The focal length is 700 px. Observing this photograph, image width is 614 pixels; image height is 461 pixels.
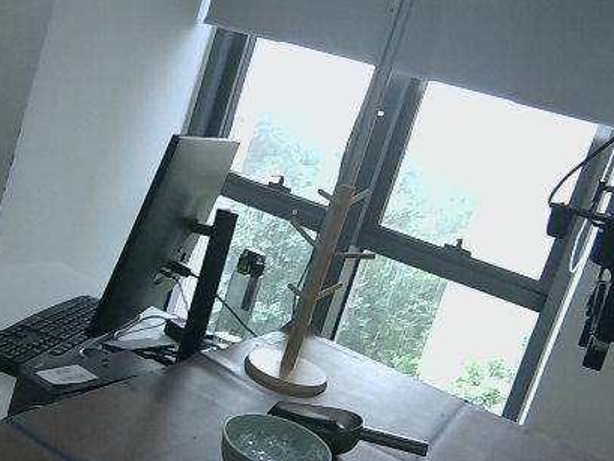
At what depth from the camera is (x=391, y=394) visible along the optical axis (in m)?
1.285

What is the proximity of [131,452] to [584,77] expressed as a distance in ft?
6.886

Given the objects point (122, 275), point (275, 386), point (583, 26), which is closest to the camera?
point (122, 275)

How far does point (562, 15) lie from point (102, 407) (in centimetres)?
212.0

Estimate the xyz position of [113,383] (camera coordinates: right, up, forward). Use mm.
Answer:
(-271, -215, 975)

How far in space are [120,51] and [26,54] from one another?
400 mm

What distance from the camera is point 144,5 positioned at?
2.589 meters

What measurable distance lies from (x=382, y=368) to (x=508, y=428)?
27.0cm

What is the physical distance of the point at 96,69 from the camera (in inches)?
97.52

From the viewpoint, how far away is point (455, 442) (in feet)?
3.752

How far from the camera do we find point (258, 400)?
1077 mm

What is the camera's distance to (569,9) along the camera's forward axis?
7.852 feet

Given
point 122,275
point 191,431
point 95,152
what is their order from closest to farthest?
point 191,431 → point 122,275 → point 95,152

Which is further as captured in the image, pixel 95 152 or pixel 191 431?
pixel 95 152

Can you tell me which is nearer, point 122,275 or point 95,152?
point 122,275

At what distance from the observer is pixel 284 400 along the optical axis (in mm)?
1112

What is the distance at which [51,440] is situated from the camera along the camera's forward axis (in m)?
0.785

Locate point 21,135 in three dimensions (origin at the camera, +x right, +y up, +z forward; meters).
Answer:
(-0.928, 0.308, 2.269)

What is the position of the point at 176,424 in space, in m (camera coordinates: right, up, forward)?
(-0.172, -0.255, 0.916)

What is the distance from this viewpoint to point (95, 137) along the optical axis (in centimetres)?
258.9

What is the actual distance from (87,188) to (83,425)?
1933 mm

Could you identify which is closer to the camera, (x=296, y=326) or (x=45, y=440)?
(x=45, y=440)

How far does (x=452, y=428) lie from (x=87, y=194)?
187.9cm
